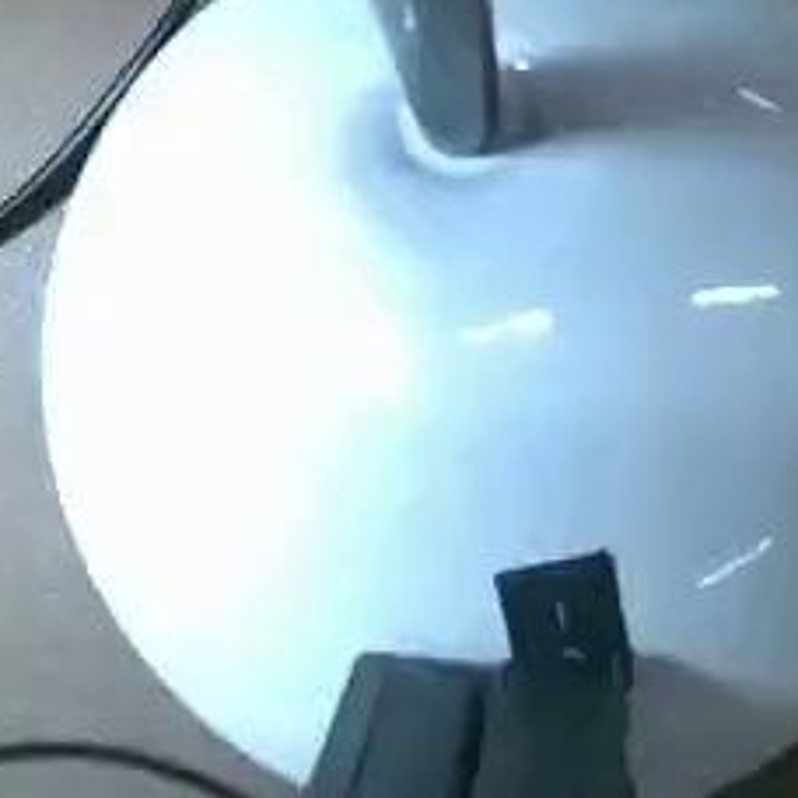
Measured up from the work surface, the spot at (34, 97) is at 0.0cm.
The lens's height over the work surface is 20.8cm.
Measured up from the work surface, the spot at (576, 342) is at 1.7cm.
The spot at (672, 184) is 1.6cm above the work surface.
